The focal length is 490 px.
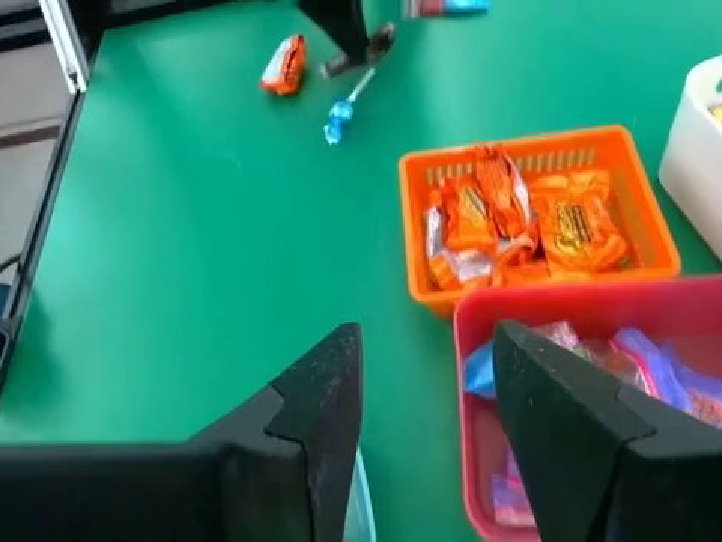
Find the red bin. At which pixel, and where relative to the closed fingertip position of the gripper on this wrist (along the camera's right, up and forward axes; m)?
(606,307), offset (0.126, -0.003, 0.165)

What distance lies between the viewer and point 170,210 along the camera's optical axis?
432mm

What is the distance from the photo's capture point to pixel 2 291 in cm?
41.4

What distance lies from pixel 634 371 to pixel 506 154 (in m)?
0.157

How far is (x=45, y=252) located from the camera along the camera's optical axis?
1.420 ft

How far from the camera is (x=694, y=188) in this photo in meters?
0.318

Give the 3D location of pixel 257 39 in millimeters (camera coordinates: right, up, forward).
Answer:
(-112, 251, 535)

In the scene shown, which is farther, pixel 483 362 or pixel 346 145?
pixel 346 145

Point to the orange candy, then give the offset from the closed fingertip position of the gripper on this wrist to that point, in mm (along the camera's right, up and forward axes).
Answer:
(285, 63), offset (-87, 216, 360)

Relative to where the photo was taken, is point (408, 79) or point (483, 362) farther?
point (408, 79)

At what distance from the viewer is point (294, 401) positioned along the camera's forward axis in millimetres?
70

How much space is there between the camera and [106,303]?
394 mm

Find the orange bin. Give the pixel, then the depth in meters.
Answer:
(427, 282), 0.311 meters

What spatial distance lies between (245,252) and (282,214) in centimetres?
4.3

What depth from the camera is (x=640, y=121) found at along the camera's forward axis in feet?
1.270

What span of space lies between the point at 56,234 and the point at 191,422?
233mm

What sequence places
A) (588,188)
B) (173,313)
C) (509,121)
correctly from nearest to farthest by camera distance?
(588,188) < (173,313) < (509,121)

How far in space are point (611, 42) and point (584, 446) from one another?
1.574 ft

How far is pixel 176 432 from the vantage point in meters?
0.330

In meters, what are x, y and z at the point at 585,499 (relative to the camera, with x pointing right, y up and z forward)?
(0.031, -0.032, 0.067)
